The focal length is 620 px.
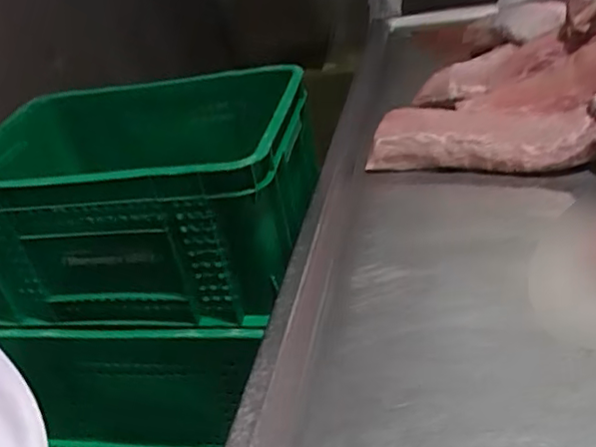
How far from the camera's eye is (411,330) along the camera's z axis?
73.9cm

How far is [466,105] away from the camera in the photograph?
137.1 cm

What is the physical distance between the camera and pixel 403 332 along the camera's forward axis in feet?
2.42

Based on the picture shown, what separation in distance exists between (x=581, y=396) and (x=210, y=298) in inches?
19.71

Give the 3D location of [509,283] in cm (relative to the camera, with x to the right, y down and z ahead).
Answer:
(26.7, 7.7, 79.9)

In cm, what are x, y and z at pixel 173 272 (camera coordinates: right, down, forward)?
(-18.1, 7.2, 89.0)

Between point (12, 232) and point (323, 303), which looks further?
point (12, 232)

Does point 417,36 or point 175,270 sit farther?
point 417,36

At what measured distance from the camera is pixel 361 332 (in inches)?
29.58

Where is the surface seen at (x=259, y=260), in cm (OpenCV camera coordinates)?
(-5.4, 5.2, 85.7)

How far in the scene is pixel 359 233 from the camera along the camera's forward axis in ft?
3.08

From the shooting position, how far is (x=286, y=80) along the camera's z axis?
115.4 cm

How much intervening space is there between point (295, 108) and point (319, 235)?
0.907 ft

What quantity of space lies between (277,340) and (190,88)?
606 millimetres

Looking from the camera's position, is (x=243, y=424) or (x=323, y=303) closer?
(x=243, y=424)

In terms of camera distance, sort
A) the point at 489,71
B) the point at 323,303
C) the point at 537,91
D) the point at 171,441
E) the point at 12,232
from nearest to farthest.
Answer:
the point at 323,303, the point at 12,232, the point at 171,441, the point at 537,91, the point at 489,71

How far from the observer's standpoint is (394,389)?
656mm

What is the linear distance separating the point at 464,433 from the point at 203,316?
0.44 metres

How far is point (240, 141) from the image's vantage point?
124.6 cm

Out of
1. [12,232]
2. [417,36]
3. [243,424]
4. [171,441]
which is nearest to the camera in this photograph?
[243,424]

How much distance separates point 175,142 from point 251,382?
74.1cm

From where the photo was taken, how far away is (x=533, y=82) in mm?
1362

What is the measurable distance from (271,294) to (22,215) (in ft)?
1.20
